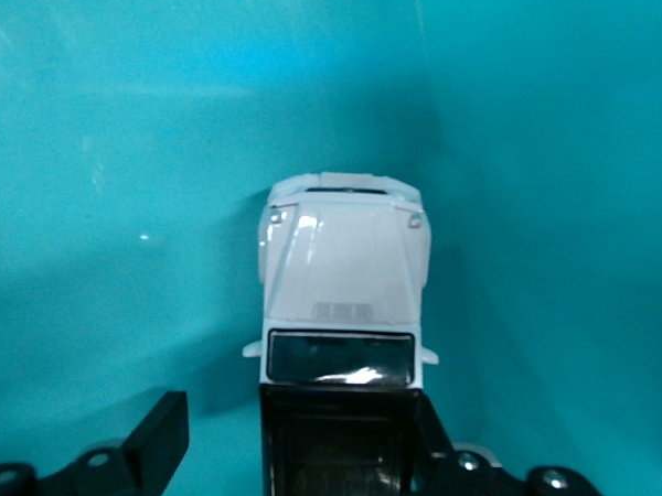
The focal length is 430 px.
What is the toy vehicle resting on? A teal surface
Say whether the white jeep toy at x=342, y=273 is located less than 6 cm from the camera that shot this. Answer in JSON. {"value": false}
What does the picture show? A white toy vehicle with a black roof area sits on a teal surface, with black gripper fingers at the bottom of the view.
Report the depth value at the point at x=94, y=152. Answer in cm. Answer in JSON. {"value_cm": 12.9}
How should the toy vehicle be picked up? Grip it gently by the sides of its body, avoiding the small protruding side mirrors.
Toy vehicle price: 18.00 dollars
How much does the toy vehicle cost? The toy vehicle costs 18.00 dollars.
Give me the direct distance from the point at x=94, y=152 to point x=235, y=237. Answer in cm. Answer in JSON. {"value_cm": 5.1}
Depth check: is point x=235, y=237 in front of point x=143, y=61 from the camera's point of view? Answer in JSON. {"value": false}
